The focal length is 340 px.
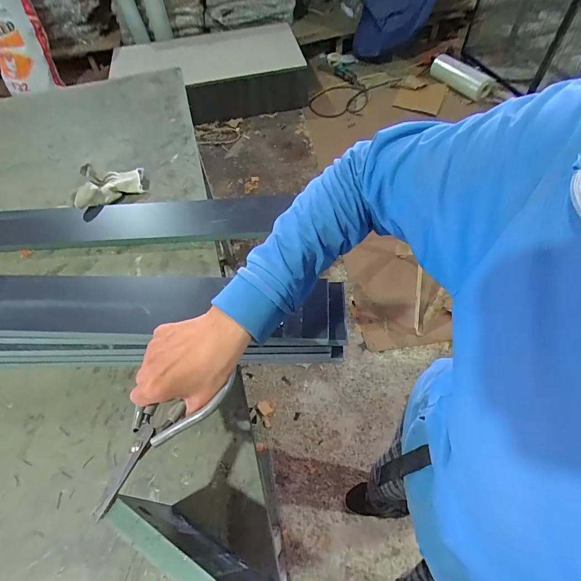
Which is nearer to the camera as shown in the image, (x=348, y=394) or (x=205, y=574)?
(x=205, y=574)

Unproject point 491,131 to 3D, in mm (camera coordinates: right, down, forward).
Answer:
(128, -102, 217)

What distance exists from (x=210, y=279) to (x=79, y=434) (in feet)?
0.87

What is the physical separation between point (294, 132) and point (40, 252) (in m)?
2.03

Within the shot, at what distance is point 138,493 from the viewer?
0.40 metres

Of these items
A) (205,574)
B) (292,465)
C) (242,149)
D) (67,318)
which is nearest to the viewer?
(205,574)

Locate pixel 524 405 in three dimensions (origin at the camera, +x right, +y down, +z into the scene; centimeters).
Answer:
(12.9, 6.3, 18.7)

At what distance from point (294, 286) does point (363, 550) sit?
3.681 feet

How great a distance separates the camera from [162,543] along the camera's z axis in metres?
0.26

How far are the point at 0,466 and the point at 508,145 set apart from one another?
0.63 metres

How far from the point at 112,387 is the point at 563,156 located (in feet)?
1.75

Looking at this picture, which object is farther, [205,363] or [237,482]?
[237,482]

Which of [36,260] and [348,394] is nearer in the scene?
[36,260]

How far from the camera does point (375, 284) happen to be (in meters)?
1.62

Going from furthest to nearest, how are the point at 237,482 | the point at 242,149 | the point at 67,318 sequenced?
1. the point at 242,149
2. the point at 67,318
3. the point at 237,482

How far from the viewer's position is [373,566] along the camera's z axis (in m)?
1.04

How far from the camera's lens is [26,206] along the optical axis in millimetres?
685

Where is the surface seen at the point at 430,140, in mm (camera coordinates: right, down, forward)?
(110, -118, 267)

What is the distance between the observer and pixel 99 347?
459 millimetres

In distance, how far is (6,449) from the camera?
0.45m

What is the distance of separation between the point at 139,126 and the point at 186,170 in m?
0.24

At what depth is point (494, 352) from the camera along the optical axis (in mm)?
203

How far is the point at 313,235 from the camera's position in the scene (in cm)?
33.2
